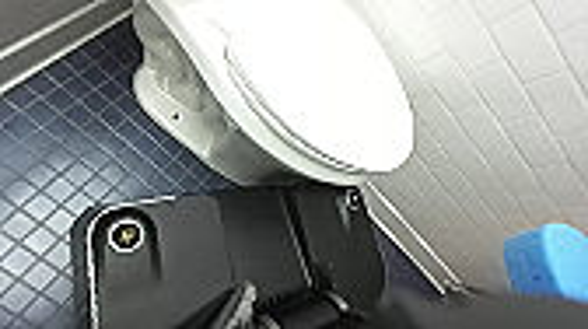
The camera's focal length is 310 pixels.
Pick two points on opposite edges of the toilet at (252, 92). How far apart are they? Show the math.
Physical span ≈ 68.7 cm
Opposite edges: (138, 92), (404, 92)
Span in pixels = 404 − 138 = 266 px
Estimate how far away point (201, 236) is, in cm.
58.4
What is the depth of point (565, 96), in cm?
64.2
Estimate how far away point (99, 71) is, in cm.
82.2
